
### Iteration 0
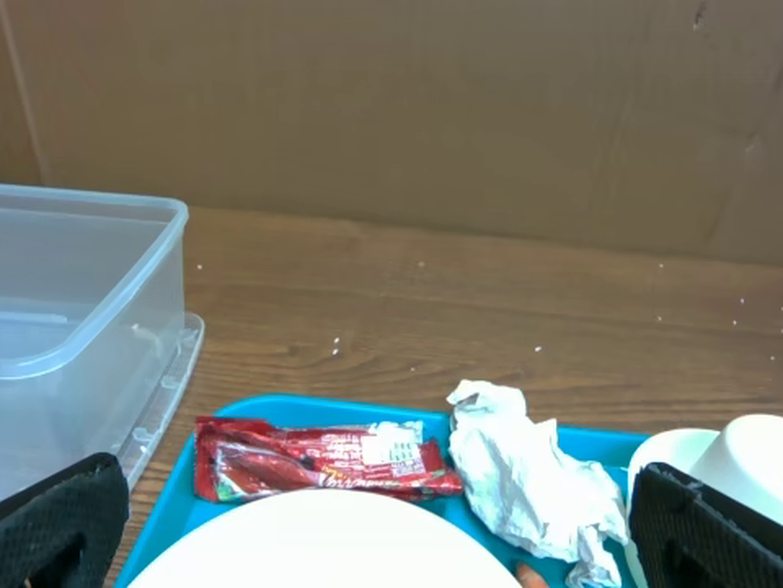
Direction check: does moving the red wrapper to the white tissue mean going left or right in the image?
right
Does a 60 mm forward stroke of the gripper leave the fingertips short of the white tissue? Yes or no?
Yes.

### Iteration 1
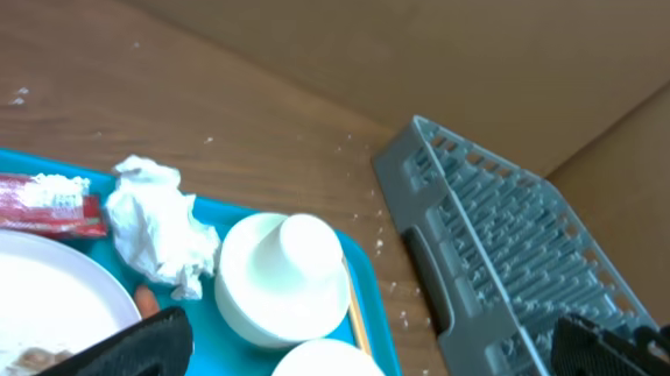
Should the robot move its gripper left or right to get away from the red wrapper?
right
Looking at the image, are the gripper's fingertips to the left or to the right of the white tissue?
right
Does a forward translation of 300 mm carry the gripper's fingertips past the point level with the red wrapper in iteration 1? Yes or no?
Yes.
